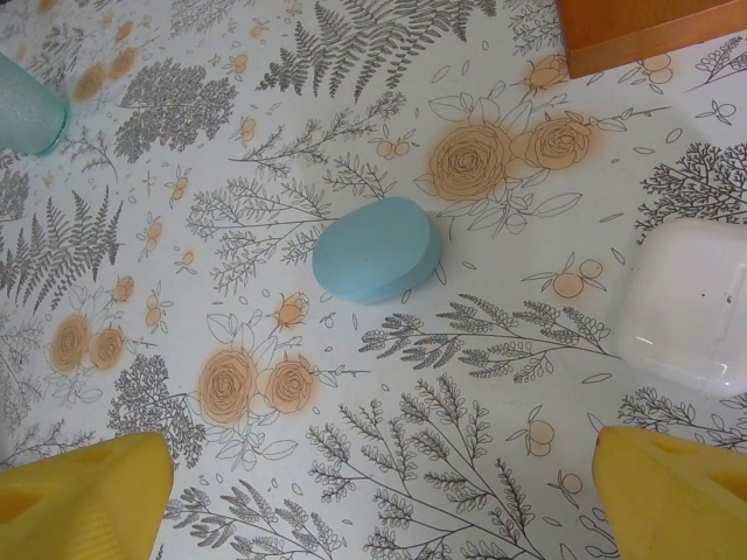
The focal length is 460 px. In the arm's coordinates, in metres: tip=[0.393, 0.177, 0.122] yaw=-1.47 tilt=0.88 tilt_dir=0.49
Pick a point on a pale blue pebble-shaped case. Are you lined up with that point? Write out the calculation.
Pale blue pebble-shaped case: at (376, 250)
Spot straight below the gripper: (490, 448)
Gap right in the image ≈ -0.036 m
Gap up in the image ≈ 0.083 m
Image right, in the arm's axes = (cos(yaw), sin(yaw)) = (cos(-1.47), sin(-1.47)) = (0.101, -0.995)
Image up, in the arm's axes = (-sin(yaw), cos(yaw)) = (0.995, 0.101)
Move = gap right · image right + gap up · image up = -0.036 · (0.101, -0.995) + 0.083 · (0.995, 0.101) = (0.079, 0.044) m
New position = tip + move = (0.393, 0.177) + (0.079, 0.044) = (0.472, 0.221) m
Length of the move = √(0.079² + 0.044²) = 0.090 m
Lined up (within 0.02 m)? 0.090 ≥ 0.02, so no
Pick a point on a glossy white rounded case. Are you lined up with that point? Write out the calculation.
Glossy white rounded case: at (695, 303)
Spot straight below the gripper: (490, 448)
Gap right in the image ≈ 0.078 m
Gap up in the image ≈ 0.043 m
Image right, in the arm's axes = (cos(yaw), sin(yaw)) = (cos(-1.47), sin(-1.47)) = (0.101, -0.995)
Image up, in the arm's axes = (-sin(yaw), cos(yaw)) = (0.995, 0.101)
Move = gap right · image right + gap up · image up = 0.078 · (0.101, -0.995) + 0.043 · (0.995, 0.101) = (0.051, -0.073) m
New position = tip + move = (0.393, 0.177) + (0.051, -0.073) = (0.444, 0.104) m
Length of the move = √(0.051² + (-0.073)²) = 0.089 m
Lined up (within 0.02 m)? 0.089 ≥ 0.02, so no
